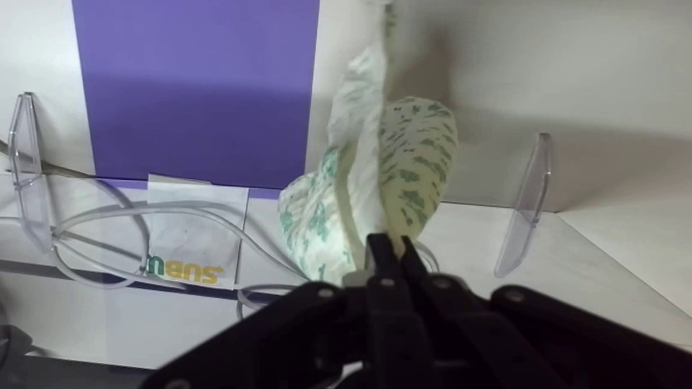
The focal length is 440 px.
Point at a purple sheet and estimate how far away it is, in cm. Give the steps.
Pixel: (196, 61)
Edges: (84, 92), (310, 92)
Size in the image = 310 − 84 = 226 px
Real size ≈ 25.7 cm
Depth = focal length × real size / size in the image = 440 × 25.7 / 226 = 50.0 cm
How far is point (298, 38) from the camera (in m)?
0.482
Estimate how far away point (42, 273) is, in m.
0.617
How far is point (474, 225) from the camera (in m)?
0.586
